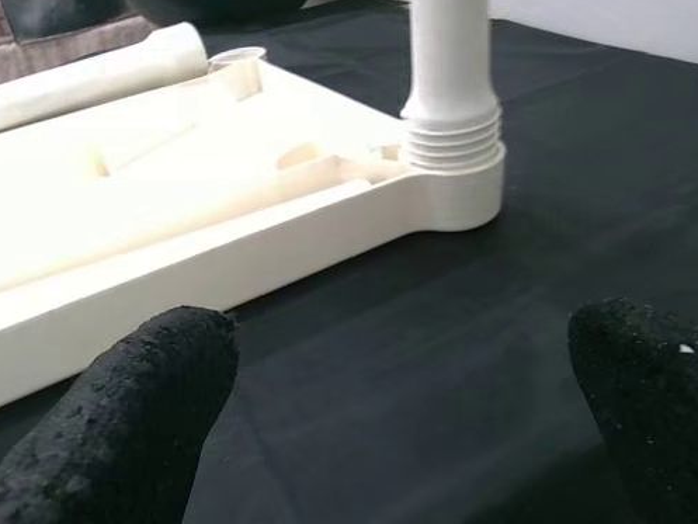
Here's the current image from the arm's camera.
nearest pick (the point at (624,224), the point at (466,417))	the point at (466,417)
depth to the point at (378,259)	28.0cm
the point at (236,270) distance from lens	25.1cm
the point at (225,276) z-depth	24.9cm
farther from camera (the point at (493,462) vs the point at (694,280))	the point at (694,280)
